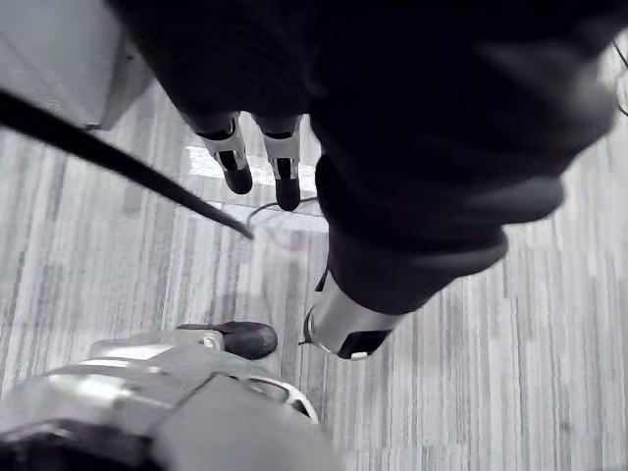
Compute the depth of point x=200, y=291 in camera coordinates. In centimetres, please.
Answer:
53.3
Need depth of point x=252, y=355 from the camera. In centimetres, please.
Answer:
53.6
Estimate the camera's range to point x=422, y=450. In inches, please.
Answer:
23.9
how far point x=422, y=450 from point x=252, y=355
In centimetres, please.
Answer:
40.2
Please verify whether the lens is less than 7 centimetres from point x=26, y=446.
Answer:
no
